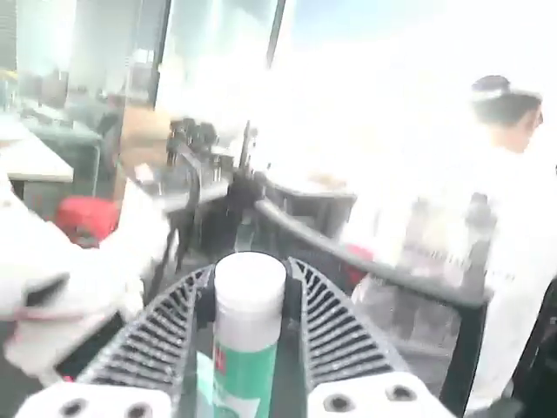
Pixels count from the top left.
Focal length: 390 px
camera to the white-capped glue stick at <247, 340> distance pls
Answer in metres. Format: JSON
Answer: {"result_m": 0.12}
camera to pixel <43, 117> distance pls
Answer in metres. Format: JSON
Answer: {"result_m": 2.01}
camera to pixel <323, 378> distance pls
Answer in metres. Format: JSON
Answer: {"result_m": 0.08}
camera to pixel <482, 17> distance pls
Answer in metres. Format: JSON
Answer: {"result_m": 1.72}
